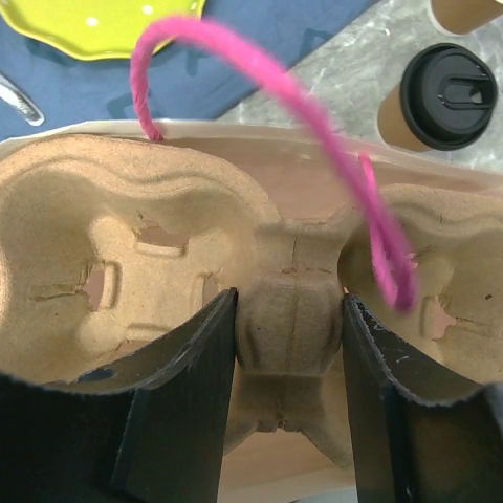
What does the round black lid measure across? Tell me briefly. 8 centimeters
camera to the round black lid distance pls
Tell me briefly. Estimated at 34 centimeters.
